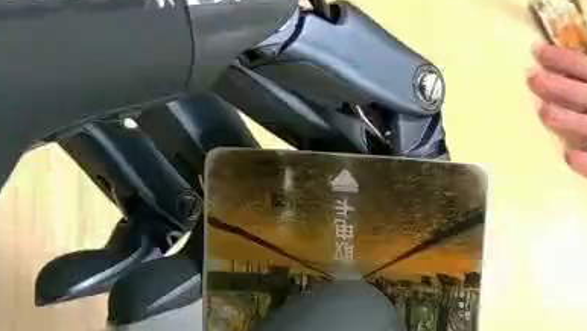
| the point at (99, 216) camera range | 22.4 cm |
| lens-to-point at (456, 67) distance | 37.8 cm |
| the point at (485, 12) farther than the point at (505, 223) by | 7.6 cm |
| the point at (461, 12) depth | 40.3 cm |
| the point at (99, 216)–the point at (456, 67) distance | 23.3 cm |
